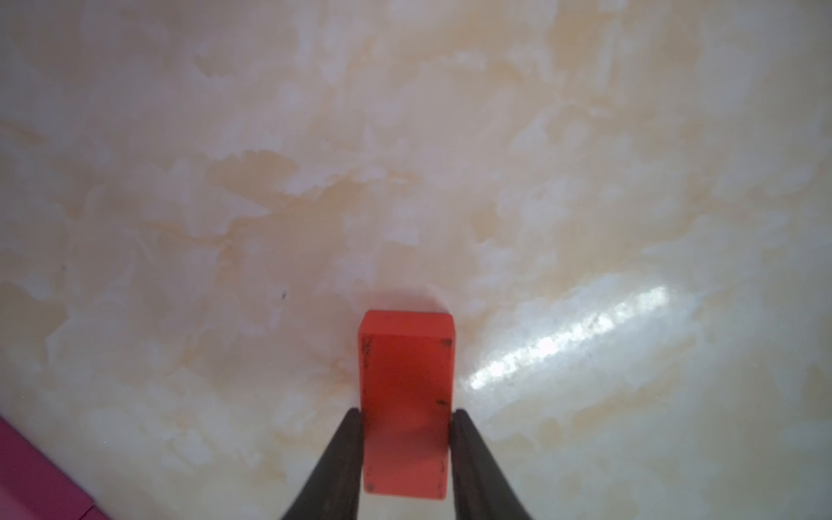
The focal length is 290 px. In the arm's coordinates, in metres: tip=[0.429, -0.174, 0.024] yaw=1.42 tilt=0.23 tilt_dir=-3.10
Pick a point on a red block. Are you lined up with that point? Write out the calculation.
Red block: pixel (405, 395)
Where the gripper would land: (407, 422)
Gap right in the image ≈ 0.000 m
Gap up in the image ≈ 0.013 m
Image right, in the arm's axes = (cos(yaw), sin(yaw)) = (cos(1.42), sin(1.42)) = (0.150, 0.989)
Image up, in the arm's axes = (-sin(yaw), cos(yaw)) = (-0.989, 0.150)
Move = gap right × image right + gap up × image up = 0.000 × (0.150, 0.989) + 0.013 × (-0.989, 0.150) = (-0.013, 0.002) m
Goal = tip + move = (0.429, -0.174) + (-0.013, 0.002) = (0.416, -0.172) m
Length of the move = √((-0.013)² + 0.002²) = 0.013 m
Lined up (within 0.02 m)? 0.013 < 0.02, so yes
